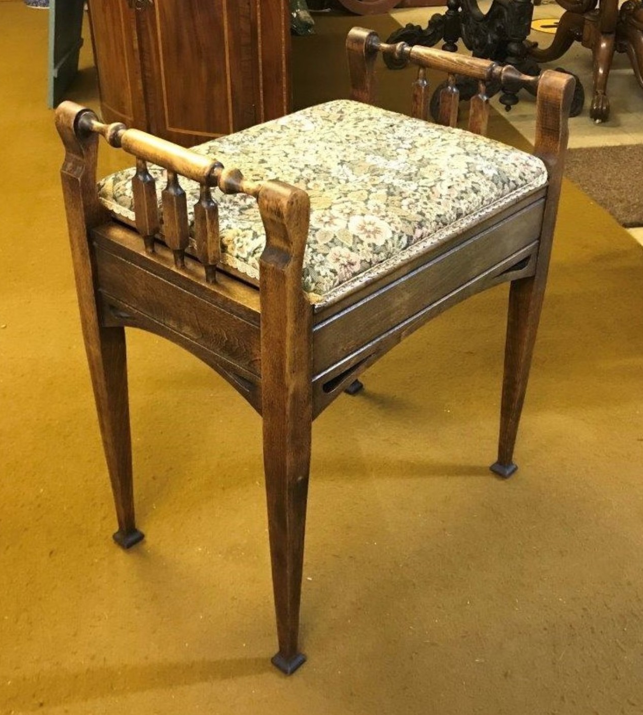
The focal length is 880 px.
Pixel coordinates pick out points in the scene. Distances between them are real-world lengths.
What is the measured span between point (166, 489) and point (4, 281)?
84 centimetres

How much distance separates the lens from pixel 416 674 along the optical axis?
1.15 m

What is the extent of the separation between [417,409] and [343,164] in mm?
647

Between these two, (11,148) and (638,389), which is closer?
(638,389)

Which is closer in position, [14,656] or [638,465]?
[14,656]

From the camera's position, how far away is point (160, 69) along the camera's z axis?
8.26 ft

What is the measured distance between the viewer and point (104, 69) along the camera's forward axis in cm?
276

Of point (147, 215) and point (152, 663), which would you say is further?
point (152, 663)

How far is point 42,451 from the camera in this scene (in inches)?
59.5

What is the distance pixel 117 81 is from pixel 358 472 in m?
1.71

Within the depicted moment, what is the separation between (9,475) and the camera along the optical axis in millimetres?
1457

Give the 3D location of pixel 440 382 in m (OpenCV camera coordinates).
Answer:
(0.23, 0.05, 1.70)

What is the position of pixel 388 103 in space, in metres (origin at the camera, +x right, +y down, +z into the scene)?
(0.24, -0.90, 3.15)

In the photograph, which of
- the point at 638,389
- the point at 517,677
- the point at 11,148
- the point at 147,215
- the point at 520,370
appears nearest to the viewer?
the point at 147,215

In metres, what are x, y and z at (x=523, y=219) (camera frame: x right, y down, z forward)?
(0.27, -0.18, 1.18)

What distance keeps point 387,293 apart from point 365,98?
1.70ft

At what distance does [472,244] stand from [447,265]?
5 centimetres

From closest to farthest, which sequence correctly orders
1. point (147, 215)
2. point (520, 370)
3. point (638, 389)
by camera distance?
point (147, 215) → point (520, 370) → point (638, 389)

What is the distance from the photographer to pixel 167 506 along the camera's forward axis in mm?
1408

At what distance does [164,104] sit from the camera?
2.57 meters

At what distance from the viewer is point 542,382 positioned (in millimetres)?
1699

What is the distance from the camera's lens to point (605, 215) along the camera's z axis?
7.64 feet

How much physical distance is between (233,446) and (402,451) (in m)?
0.29
